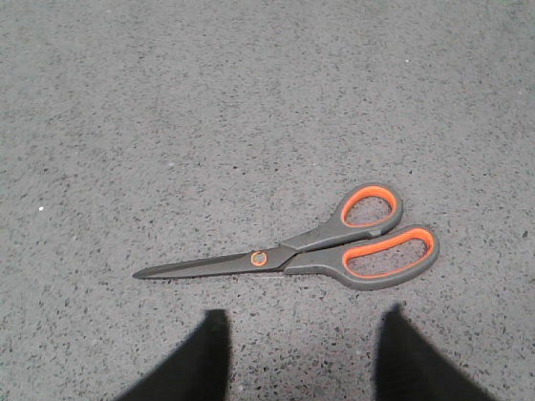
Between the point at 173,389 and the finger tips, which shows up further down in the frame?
The point at 173,389.

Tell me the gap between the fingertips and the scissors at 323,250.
Approx. 7.7 in.

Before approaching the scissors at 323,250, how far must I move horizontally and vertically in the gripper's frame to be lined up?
0.6 in right and 2.5 in down.

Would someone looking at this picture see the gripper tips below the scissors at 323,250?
Yes.

